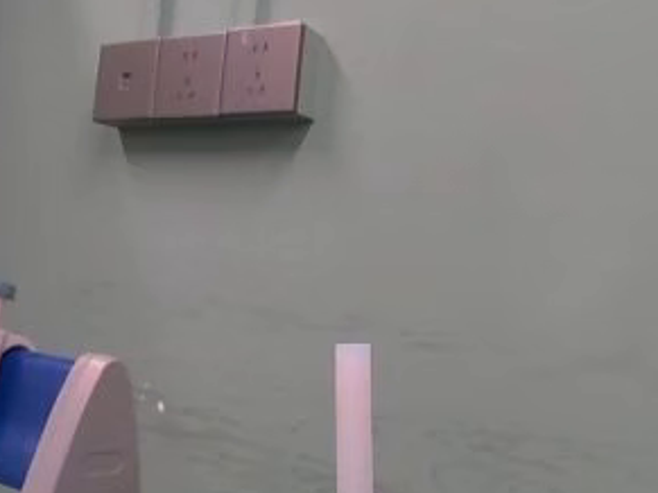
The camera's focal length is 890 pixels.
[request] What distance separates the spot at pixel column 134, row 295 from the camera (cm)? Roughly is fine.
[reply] 94 cm
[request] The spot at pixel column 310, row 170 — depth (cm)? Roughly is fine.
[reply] 84 cm
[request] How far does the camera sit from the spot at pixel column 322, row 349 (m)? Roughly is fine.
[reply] 0.81 m
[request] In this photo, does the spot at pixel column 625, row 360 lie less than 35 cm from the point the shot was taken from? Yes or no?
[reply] no
